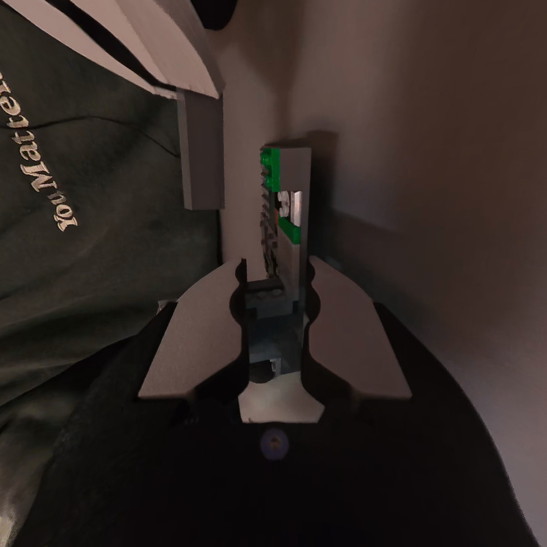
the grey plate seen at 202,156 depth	9.8 centimetres.
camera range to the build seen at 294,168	10.3 centimetres.
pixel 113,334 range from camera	30.6 centimetres.
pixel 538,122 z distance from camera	6.7 centimetres.
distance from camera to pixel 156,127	23.2 centimetres.
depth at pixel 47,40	18.9 centimetres.
